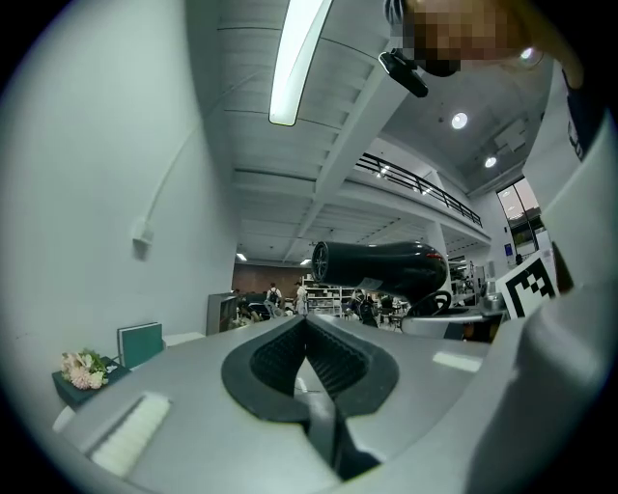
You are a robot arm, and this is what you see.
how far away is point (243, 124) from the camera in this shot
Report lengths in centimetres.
It's about 109.2 centimetres away.
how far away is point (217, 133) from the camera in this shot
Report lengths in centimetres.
It's about 95.1 centimetres away.
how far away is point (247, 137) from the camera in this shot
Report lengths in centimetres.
It's about 123.6 centimetres away.
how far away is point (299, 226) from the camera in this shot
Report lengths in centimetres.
It's about 330.2 centimetres away.
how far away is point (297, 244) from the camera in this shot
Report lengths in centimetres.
It's about 376.5 centimetres away.
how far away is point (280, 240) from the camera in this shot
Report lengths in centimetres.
It's about 372.0 centimetres away.
